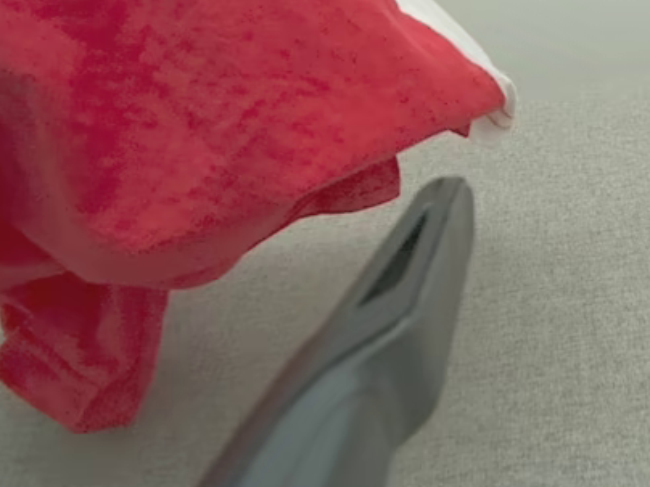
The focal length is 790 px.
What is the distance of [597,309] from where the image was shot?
292 millimetres

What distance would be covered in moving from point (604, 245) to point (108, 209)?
0.198 meters

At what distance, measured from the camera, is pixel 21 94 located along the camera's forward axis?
19.5cm

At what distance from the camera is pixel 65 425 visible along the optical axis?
0.315m

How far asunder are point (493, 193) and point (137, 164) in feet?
0.703

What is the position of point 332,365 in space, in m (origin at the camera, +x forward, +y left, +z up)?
(0.084, -0.001, -0.012)

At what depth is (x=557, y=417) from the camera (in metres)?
0.261

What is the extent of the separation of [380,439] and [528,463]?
0.605 ft

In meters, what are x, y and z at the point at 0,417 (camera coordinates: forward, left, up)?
(0.360, 0.115, -0.063)

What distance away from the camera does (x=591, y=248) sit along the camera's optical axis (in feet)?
1.058

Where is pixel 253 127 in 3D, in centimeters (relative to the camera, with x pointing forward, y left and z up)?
(19.8, 1.6, 2.7)

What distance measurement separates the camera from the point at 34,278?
26.9 cm

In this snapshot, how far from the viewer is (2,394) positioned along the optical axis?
370mm

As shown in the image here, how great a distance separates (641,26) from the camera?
2.390 feet

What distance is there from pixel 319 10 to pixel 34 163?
73mm

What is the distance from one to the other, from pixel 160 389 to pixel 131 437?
2.2cm

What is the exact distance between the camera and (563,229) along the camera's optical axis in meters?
0.340
